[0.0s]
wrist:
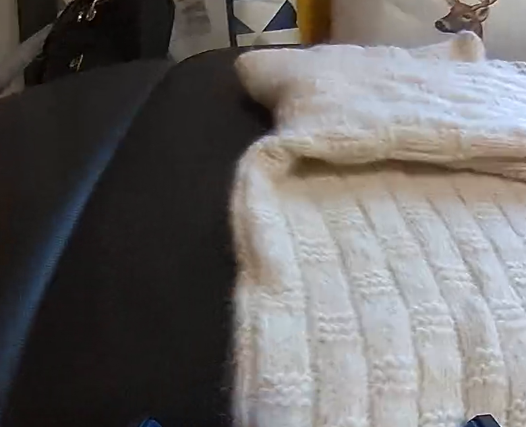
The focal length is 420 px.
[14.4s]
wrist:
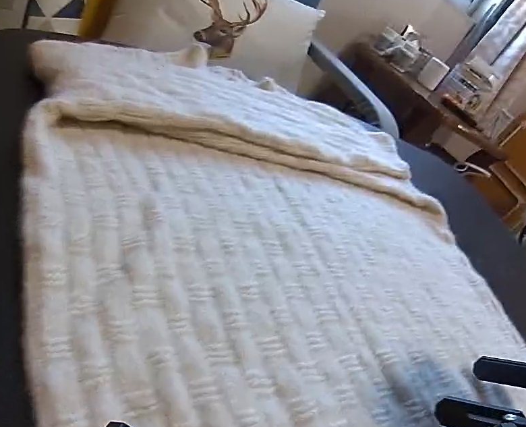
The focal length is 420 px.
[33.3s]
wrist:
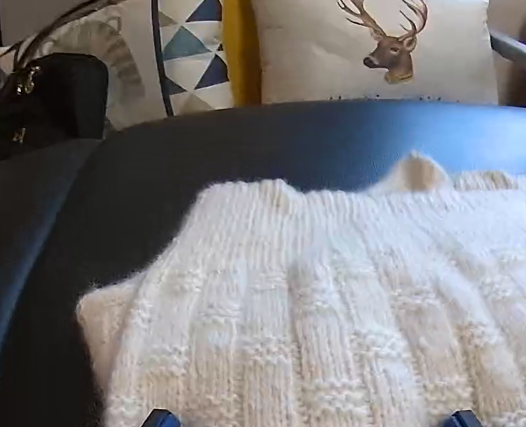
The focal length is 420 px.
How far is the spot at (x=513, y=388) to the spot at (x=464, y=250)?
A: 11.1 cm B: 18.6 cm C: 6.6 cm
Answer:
C: 6.6 cm
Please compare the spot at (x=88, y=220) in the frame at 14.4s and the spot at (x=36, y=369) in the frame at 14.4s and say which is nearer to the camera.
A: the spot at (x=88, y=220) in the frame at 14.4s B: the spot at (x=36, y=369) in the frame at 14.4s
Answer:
B: the spot at (x=36, y=369) in the frame at 14.4s
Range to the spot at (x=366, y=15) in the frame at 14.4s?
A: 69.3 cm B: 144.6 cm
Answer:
B: 144.6 cm
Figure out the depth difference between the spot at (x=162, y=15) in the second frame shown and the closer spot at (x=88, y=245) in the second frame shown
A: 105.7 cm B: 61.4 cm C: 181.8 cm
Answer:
B: 61.4 cm
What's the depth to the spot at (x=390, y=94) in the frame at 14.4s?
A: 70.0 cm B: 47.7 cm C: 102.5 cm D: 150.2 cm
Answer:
D: 150.2 cm
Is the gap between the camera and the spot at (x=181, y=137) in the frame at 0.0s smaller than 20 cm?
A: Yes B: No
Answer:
B: No
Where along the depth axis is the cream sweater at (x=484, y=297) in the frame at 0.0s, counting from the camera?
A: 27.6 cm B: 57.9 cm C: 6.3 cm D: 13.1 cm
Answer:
D: 13.1 cm
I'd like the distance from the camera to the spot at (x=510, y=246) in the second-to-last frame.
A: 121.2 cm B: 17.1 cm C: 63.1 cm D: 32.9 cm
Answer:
C: 63.1 cm
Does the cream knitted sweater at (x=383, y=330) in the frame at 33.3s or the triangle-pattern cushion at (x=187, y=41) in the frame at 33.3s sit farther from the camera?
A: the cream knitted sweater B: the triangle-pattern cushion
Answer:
B: the triangle-pattern cushion
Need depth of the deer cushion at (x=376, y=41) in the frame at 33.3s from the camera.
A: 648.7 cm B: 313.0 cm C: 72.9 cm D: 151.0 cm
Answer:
C: 72.9 cm
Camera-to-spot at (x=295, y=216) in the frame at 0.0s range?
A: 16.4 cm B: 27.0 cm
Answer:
A: 16.4 cm
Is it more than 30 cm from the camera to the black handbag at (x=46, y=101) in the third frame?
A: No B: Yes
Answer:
B: Yes
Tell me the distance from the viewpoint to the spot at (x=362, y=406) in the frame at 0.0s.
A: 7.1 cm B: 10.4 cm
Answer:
B: 10.4 cm
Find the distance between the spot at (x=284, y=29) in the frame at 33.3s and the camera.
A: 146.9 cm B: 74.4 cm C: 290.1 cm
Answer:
B: 74.4 cm
